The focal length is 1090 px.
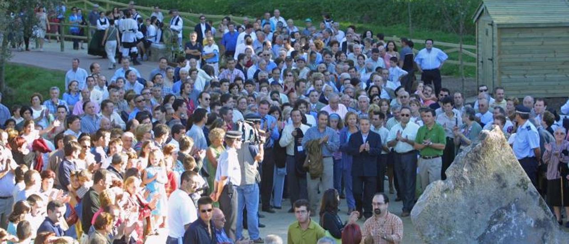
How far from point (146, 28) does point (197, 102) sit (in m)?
11.6

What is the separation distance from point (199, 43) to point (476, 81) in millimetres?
6962

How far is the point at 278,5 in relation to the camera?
40.2m

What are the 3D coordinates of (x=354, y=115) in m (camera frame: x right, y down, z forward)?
(1.08, -0.10, 16.73)

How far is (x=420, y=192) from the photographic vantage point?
1758 centimetres

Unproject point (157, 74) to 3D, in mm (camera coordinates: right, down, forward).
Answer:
(-2440, -916, 20828)

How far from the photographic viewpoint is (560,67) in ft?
83.0

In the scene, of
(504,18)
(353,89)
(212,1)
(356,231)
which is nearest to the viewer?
(356,231)

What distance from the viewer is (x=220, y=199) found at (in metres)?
14.4

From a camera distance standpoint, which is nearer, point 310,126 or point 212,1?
point 310,126

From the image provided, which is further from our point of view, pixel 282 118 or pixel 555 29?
pixel 555 29

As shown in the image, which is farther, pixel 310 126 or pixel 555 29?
pixel 555 29

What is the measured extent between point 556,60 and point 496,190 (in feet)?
48.1

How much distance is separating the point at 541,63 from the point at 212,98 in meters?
10.0

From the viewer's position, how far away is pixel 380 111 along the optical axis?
1753 centimetres

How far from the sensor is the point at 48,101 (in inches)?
756

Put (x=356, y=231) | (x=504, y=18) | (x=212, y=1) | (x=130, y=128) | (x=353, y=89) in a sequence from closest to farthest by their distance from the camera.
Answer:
1. (x=356, y=231)
2. (x=130, y=128)
3. (x=353, y=89)
4. (x=504, y=18)
5. (x=212, y=1)

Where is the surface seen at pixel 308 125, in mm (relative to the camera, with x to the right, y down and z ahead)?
(383, 61, 17500)

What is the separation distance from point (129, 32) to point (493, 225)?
19063mm

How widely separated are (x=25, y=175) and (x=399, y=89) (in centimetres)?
886

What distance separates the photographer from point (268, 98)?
18750mm

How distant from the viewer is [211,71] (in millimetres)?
21969

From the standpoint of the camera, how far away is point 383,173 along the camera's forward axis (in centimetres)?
1748
